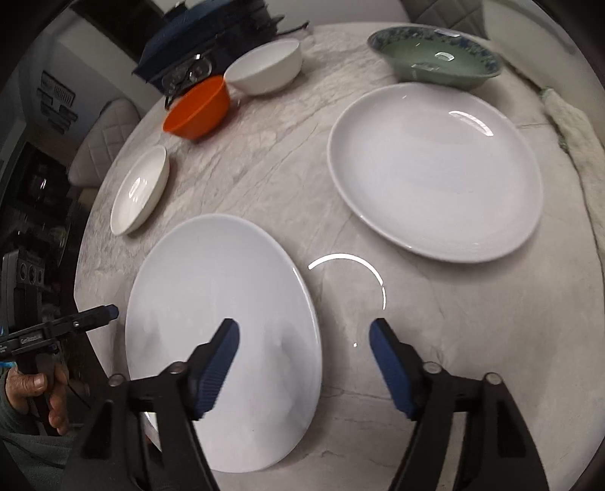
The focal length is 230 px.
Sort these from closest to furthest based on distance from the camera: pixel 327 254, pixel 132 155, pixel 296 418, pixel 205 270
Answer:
pixel 296 418, pixel 327 254, pixel 205 270, pixel 132 155

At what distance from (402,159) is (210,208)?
0.19 m

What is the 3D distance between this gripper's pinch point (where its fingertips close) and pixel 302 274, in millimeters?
48

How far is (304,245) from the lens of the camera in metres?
0.17

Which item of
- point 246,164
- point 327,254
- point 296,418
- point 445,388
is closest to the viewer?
point 445,388

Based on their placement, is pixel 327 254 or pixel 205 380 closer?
pixel 205 380

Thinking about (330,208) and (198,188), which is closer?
(330,208)

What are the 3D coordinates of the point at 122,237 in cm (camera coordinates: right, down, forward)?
(-30.0, -4.0, 29.6)

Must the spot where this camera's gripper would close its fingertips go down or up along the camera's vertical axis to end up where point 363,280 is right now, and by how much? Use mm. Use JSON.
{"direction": "up", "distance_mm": 24}

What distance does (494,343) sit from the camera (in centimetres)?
10.7

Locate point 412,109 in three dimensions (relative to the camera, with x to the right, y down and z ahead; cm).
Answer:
(10.5, -14.7, 17.0)

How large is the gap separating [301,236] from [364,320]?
0.08 metres

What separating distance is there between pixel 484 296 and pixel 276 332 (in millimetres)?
144

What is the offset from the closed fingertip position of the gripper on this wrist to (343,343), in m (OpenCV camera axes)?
(0.025, 0.018, 0.015)

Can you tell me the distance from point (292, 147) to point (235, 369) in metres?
0.21

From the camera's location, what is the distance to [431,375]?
0.07 m

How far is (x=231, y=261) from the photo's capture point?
0.18 meters

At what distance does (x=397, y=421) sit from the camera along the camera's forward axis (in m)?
0.12

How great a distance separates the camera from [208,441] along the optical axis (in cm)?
14.6

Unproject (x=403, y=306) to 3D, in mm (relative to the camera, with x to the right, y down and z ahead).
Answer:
(64, 28, 137)

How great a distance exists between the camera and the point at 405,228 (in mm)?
149

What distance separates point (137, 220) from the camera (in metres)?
0.24

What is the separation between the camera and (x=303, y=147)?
0.660 ft

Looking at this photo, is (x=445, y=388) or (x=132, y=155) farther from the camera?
(x=132, y=155)

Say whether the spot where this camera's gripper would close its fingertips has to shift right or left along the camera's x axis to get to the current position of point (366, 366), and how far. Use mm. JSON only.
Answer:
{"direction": "right", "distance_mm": 40}

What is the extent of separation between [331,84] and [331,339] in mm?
277
